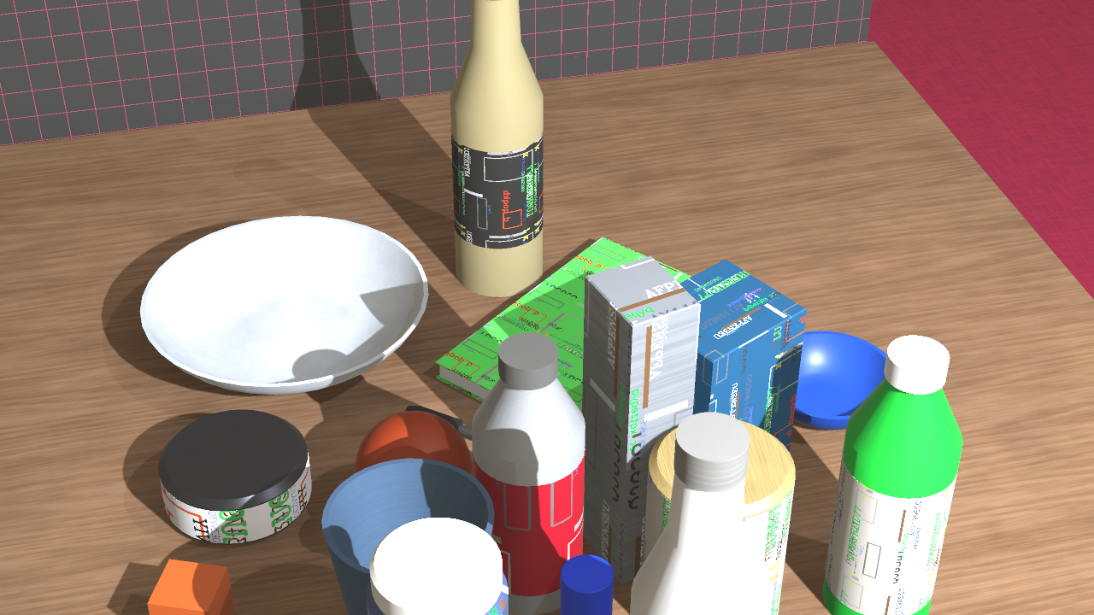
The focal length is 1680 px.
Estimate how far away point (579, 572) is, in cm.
85.4
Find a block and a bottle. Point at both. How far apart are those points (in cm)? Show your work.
Block: at (192, 590), depth ~ 88.1 cm
Bottle: at (895, 488), depth ~ 83.5 cm
Gap in the image plane ~ 36.3 cm
Depth gap = 88.1 - 83.5 = 4.6 cm
Distance = sqrt(gap in the image plane**2 + depth gap**2) = sqrt(36.3**2 + 4.6**2) = 36.6 cm
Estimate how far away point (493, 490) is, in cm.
86.4
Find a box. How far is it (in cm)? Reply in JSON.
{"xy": [632, 397], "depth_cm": 84.8}
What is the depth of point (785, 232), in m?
1.204
